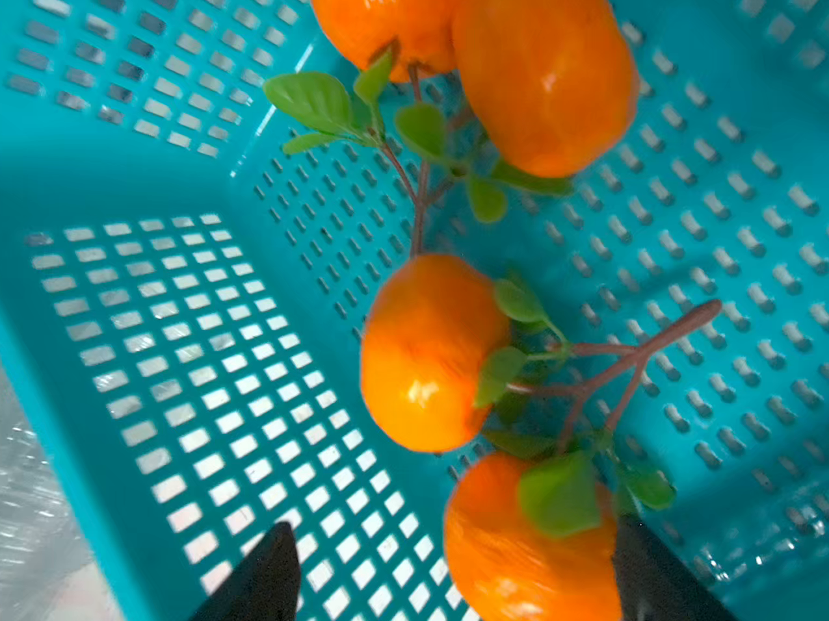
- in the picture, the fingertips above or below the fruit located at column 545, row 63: below
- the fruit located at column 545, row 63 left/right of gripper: right
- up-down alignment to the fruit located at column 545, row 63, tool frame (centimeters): 8.5 up
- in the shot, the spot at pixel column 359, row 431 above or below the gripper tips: above
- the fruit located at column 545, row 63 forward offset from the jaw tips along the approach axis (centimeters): 6.3
